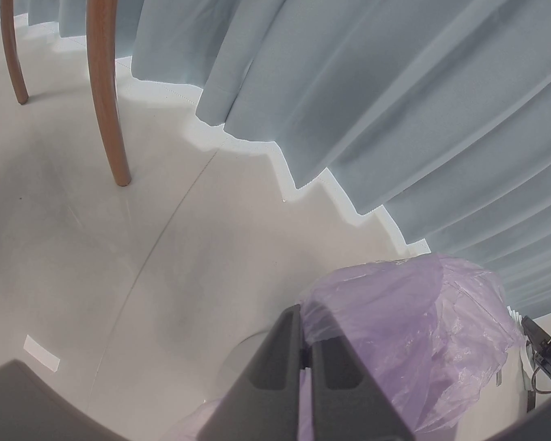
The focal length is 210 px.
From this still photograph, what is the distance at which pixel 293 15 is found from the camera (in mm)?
215

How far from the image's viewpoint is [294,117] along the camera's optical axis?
42.2 cm

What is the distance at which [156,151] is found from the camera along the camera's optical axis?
364 millimetres

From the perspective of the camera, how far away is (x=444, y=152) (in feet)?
1.038

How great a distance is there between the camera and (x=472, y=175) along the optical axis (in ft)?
1.214

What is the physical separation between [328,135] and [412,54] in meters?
0.196

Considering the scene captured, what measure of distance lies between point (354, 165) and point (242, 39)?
0.370 meters

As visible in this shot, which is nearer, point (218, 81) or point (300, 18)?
point (300, 18)

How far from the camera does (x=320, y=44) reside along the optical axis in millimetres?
262

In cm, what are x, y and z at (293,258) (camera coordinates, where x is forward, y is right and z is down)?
(41.2, 3.4, 7.5)

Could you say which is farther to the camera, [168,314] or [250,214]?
[250,214]

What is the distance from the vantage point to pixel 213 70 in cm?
30.5

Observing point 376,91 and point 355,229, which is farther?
point 355,229

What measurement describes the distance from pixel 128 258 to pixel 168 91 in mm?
394

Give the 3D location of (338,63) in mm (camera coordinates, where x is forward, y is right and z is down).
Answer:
(304, 109, -283)

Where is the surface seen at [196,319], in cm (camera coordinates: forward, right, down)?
(29.2, -11.9, 14.7)

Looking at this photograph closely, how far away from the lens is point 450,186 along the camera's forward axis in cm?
42.4

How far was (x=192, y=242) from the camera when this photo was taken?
0.336 meters

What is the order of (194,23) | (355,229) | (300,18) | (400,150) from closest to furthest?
1. (300,18)
2. (194,23)
3. (400,150)
4. (355,229)

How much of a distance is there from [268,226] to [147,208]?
22.1cm

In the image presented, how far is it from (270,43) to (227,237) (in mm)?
329

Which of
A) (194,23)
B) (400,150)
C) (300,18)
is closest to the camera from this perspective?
(300,18)

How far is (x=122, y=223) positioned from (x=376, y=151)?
1.692 feet
